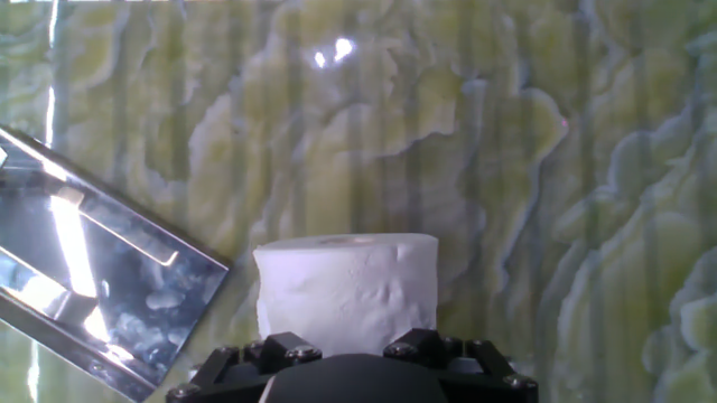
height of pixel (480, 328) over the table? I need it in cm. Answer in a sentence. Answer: Its height is 0.0 centimeters.
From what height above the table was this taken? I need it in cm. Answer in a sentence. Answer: The camera is at 34.2 centimeters.
